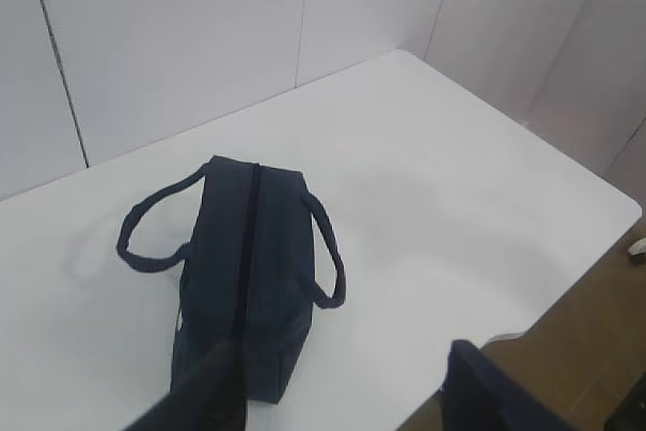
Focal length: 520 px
* **jaw tip to the lunch bag located at (251, 268) distance (cm):** 37.7
